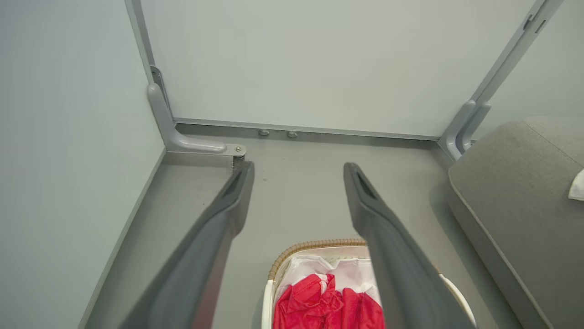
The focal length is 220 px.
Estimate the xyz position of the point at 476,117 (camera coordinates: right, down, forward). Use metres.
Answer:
(0.640, -0.137, 0.767)

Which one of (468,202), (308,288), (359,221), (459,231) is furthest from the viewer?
(459,231)

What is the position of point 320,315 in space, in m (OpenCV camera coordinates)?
(0.045, 0.263, 0.363)

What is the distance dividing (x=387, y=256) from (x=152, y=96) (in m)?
0.554

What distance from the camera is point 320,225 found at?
0.582 metres

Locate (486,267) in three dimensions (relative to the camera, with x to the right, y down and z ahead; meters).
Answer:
(0.460, 0.265, 0.512)

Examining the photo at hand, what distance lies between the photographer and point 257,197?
24.15 inches

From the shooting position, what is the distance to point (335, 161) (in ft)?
2.508

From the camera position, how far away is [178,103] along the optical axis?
0.647 metres

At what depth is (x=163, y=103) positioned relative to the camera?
50.9cm

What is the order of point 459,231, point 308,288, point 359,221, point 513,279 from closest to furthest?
point 359,221, point 308,288, point 513,279, point 459,231

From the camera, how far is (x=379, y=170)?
76.4cm

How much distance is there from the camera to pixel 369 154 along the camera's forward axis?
82.1 centimetres

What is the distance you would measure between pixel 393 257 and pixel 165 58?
2.195 feet

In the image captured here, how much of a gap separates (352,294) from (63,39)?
0.578 m

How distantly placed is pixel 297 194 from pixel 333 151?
0.245 m

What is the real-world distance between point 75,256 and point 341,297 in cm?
42.6

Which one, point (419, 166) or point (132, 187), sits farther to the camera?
point (419, 166)

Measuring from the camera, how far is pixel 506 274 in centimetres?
45.2

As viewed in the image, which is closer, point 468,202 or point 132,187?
point 132,187

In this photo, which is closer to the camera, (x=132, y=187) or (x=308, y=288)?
(x=308, y=288)

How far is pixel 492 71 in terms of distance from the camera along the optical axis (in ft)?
2.182

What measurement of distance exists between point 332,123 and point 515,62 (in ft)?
1.898
